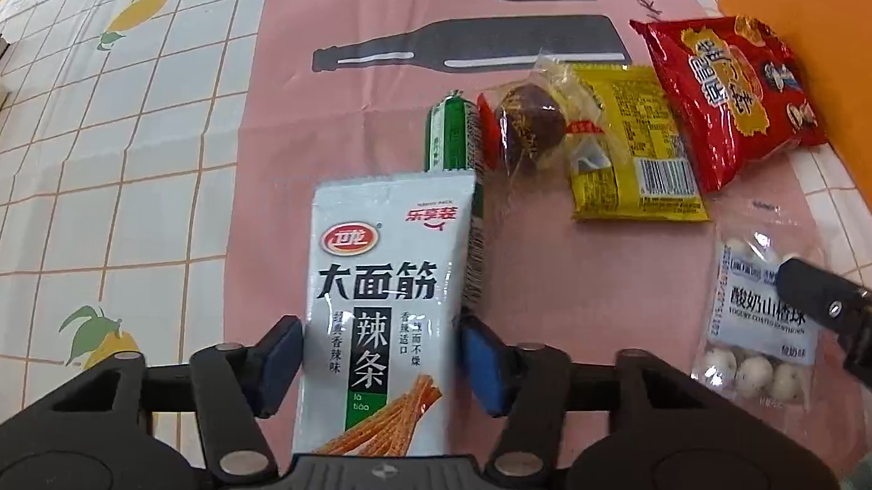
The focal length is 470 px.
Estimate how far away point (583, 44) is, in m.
0.230
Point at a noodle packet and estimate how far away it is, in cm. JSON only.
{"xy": [648, 181], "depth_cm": 17.5}
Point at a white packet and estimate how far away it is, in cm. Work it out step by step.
Location: (389, 240)
Opposite edges: (306, 305), (457, 317)
Apparent size = √((457 - 306)² + (317 - 305)²) = 151 px
True size ≈ 4.5 cm
Depth = focal length · true size / apparent size = 470 · 4.5 / 151 = 14.0 cm
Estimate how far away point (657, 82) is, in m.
0.195
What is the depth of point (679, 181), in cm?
17.3
